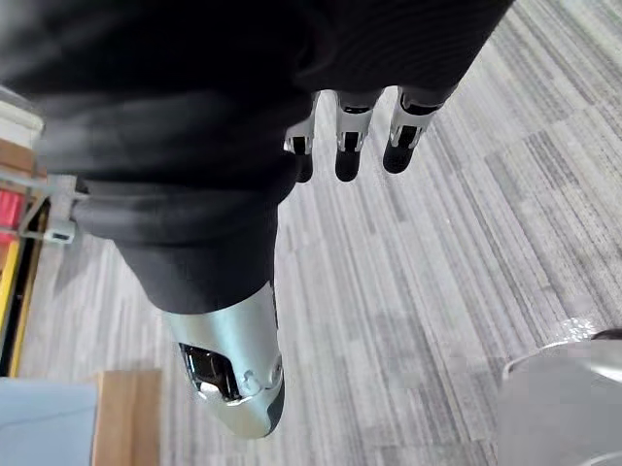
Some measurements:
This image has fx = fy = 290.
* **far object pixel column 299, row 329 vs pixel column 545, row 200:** Pixel column 299, row 329.
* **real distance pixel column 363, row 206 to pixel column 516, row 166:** 30.3 cm.
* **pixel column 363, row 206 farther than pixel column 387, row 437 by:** 16.1 cm.
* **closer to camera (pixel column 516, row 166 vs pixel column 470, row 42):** Pixel column 470, row 42.
